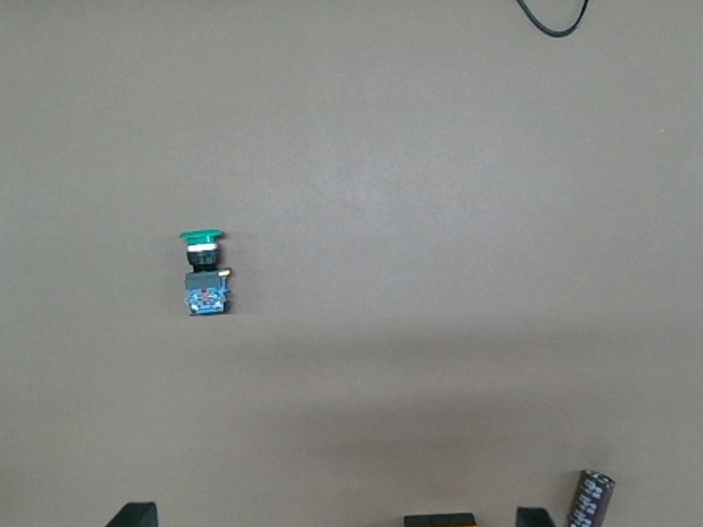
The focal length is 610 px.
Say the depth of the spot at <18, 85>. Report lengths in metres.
0.609 metres
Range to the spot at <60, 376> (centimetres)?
61.5 centimetres
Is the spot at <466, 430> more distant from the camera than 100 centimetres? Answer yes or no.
no
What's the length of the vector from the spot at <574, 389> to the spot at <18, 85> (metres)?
0.615 metres
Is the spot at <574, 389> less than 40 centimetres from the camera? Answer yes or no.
no
